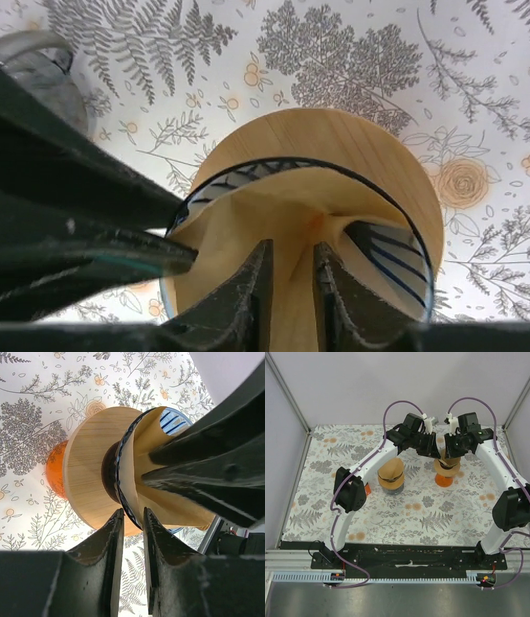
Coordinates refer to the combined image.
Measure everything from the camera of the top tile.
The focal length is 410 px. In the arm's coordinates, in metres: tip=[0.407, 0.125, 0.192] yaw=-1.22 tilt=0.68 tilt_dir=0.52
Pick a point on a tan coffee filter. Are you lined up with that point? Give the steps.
Tan coffee filter: at (279, 200)
Going straight down, the gripper lands at: (297, 237)
Offset right in the picture: about -0.004 m
Offset up in the picture: about 0.018 m
Picture right, in the arm's axes = (cos(yaw), sin(yaw)) = (cos(-1.22), sin(-1.22)) = (0.344, -0.939)
Picture up, in the arm's axes = (-sin(yaw), cos(yaw)) = (0.939, 0.344)
Move = offset right * picture right + offset up * picture up = -0.004 * (0.344, -0.939) + 0.018 * (0.939, 0.344) = (0.016, 0.010) m
Goal = tip + move = (0.407, 0.125) + (0.016, 0.010) = (0.423, 0.135) m
Distance to move = sqrt(0.016^2 + 0.010^2) = 0.019 m
Lined up (within 0.02 m)? 0.019 < 0.02, so yes
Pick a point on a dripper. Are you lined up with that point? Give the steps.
Dripper: at (387, 257)
Going straight down, the gripper lands at: (297, 237)
Offset right in the picture: about 0.035 m
Offset up in the picture: about -0.001 m
Picture right, in the arm's axes = (cos(yaw), sin(yaw)) = (cos(-1.22), sin(-1.22)) = (0.344, -0.939)
Picture up, in the arm's axes = (-sin(yaw), cos(yaw)) = (0.939, 0.344)
Move = offset right * picture right + offset up * picture up = 0.035 * (0.344, -0.939) + (-0.001) * (0.939, 0.344) = (0.011, -0.033) m
Goal = tip + move = (0.407, 0.125) + (0.011, -0.033) = (0.418, 0.092) m
Distance to move = sqrt(0.011^2 + (-0.033)^2) = 0.035 m
Lined up (within 0.02 m)? 0.035 >= 0.02, so no
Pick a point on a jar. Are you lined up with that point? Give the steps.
Jar: at (37, 65)
Going straight down, the gripper lands at: (297, 237)
Offset right in the picture: about -0.220 m
Offset up in the picture: about 0.087 m
Picture right, in the arm's axes = (cos(yaw), sin(yaw)) = (cos(-1.22), sin(-1.22)) = (0.344, -0.939)
Picture up, in the arm's axes = (-sin(yaw), cos(yaw)) = (0.939, 0.344)
Move = offset right * picture right + offset up * picture up = -0.220 * (0.344, -0.939) + 0.087 * (0.939, 0.344) = (0.006, 0.237) m
Goal = tip + move = (0.407, 0.125) + (0.006, 0.237) = (0.413, 0.362) m
Distance to move = sqrt(0.006^2 + 0.237^2) = 0.237 m
Lined up (within 0.02 m)? 0.237 >= 0.02, so no
